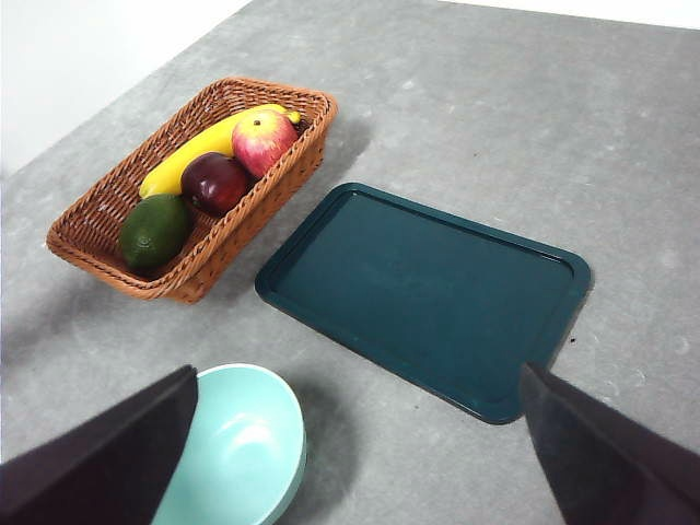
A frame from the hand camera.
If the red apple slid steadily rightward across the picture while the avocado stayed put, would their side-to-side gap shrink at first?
No
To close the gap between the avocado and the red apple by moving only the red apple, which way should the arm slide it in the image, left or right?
Left
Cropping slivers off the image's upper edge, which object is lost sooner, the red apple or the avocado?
The red apple
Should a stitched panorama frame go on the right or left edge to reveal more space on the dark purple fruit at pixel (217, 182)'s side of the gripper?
Left
